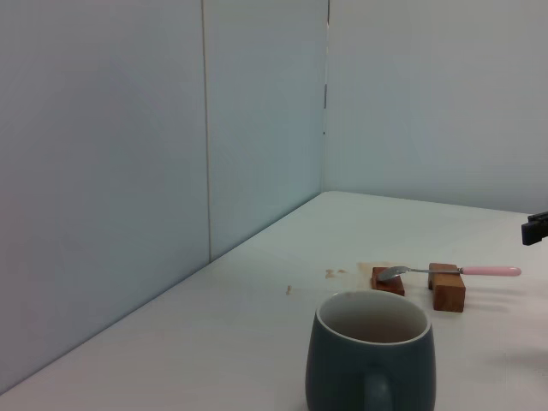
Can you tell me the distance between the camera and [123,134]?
0.509 m

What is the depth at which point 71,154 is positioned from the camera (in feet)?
1.495

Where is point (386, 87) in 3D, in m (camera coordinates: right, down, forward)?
(0.207, -0.210, 0.918)

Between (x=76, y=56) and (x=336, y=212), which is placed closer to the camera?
(x=76, y=56)

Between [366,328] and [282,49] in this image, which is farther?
[282,49]

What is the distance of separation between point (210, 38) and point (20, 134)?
27.8 centimetres

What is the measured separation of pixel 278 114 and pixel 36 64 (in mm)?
438

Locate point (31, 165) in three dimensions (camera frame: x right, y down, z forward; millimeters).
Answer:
(-190, -34, 421)

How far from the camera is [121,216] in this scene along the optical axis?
0.521 metres

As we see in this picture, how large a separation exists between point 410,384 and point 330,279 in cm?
30.3

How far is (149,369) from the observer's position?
1.506 feet

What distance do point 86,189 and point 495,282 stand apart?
465mm

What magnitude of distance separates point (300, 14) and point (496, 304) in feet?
1.697

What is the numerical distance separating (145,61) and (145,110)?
0.048m

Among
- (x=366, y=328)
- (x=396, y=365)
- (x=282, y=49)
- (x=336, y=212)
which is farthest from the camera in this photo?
(x=336, y=212)

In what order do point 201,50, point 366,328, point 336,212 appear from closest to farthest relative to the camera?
point 366,328 < point 201,50 < point 336,212

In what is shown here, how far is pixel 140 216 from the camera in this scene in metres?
0.548

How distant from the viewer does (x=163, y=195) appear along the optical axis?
22.74 inches

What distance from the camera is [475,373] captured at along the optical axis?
447 millimetres

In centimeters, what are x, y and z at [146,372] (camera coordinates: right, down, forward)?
(-10.5, 14.3, 45.5)

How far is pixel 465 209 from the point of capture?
2.917 feet

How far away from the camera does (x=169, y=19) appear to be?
21.47 inches

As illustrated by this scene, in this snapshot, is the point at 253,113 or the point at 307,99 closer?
the point at 253,113
